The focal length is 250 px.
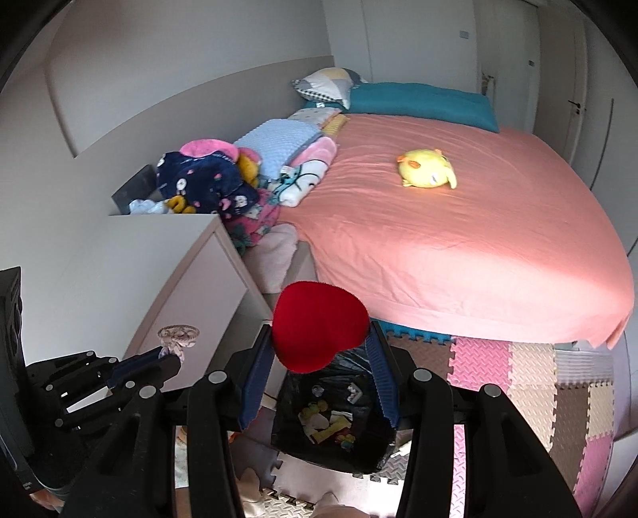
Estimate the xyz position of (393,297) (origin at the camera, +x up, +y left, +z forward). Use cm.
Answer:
(-9.2, -24.3, 78.9)

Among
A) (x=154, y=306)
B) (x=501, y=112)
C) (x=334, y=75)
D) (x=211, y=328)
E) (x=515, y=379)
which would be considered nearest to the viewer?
(x=154, y=306)

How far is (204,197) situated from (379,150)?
2.708 ft

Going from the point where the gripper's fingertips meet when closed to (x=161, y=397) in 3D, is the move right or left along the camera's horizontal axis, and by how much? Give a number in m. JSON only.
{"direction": "left", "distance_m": 0.057}

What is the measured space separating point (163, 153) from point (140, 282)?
62.2cm

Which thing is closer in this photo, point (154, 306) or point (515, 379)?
point (154, 306)

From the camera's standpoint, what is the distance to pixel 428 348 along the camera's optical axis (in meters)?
0.874

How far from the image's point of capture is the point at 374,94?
135.5cm

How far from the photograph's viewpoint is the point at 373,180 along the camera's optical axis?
849 mm

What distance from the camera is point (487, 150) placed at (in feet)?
3.121

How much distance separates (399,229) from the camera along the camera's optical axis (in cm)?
67.3

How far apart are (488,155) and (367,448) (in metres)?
1.353

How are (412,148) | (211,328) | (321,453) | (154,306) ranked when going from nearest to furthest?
(154,306)
(211,328)
(321,453)
(412,148)

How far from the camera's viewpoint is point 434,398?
65mm

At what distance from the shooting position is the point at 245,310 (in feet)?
1.887

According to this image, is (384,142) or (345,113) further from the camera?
(345,113)

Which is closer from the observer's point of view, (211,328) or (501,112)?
(211,328)

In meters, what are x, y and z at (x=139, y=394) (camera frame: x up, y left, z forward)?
(-0.044, 0.063, 0.059)

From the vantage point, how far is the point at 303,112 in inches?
52.98

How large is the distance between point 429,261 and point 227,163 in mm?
616

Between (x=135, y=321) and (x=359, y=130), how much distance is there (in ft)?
4.531

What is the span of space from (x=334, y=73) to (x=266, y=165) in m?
1.288

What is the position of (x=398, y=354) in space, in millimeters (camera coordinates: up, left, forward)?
(-35, -31, 91)

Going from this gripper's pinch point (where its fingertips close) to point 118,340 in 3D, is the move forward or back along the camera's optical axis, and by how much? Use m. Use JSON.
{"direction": "forward", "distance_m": 0.095}

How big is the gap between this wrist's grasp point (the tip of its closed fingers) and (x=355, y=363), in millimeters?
657

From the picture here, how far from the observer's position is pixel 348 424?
28.28 inches

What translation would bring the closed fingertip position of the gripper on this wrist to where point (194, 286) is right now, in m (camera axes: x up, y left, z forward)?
(0.011, 0.190, 0.202)
